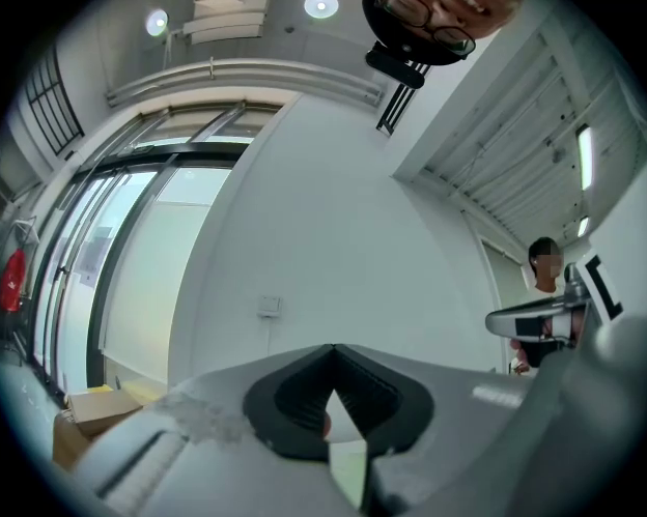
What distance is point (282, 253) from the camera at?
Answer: 27.1 in, roughly.
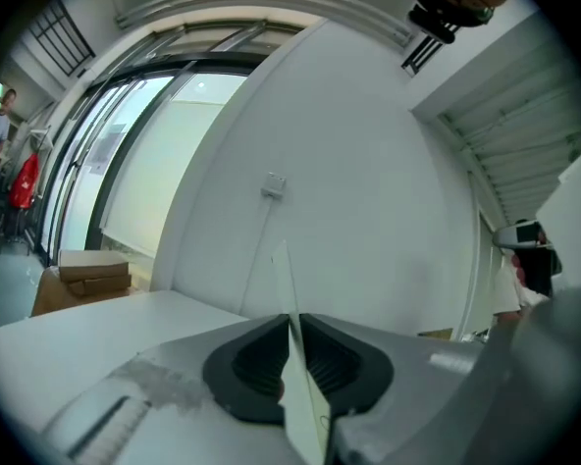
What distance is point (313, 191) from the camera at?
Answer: 24.1 in, roughly.
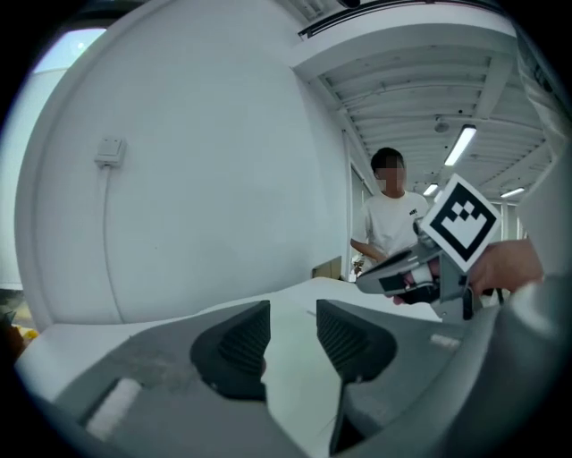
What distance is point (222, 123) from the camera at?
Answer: 17.3 in, roughly.
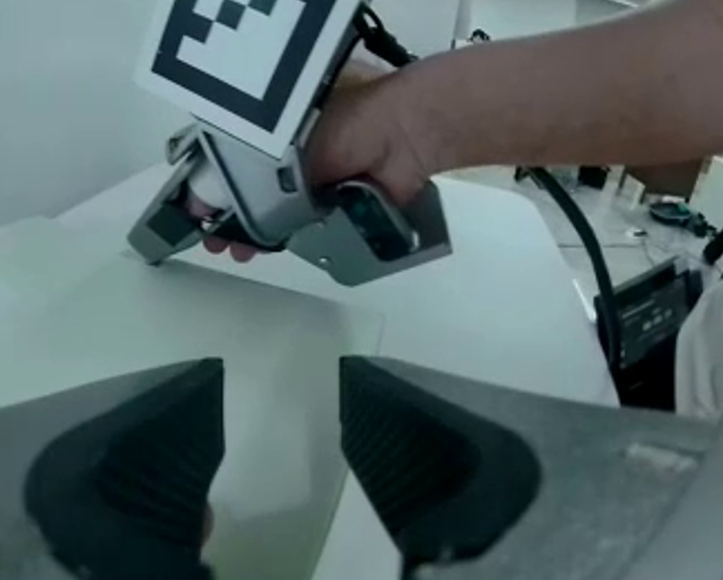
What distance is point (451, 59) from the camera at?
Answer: 4.8 in, roughly.
